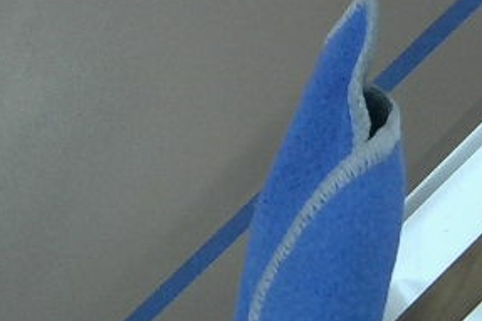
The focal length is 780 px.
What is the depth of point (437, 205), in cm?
38.3
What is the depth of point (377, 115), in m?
0.20
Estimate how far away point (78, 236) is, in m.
0.44
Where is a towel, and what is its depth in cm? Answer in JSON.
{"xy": [324, 226], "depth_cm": 17.8}
